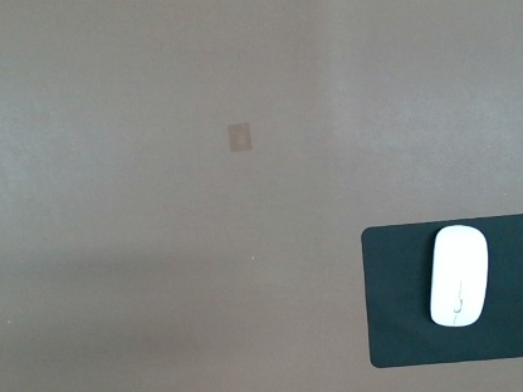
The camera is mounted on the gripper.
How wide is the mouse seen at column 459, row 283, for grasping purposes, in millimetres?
59 millimetres
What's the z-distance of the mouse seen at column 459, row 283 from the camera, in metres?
0.529 metres from the camera.
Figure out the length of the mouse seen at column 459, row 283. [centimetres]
I'd guess 11.0 centimetres.
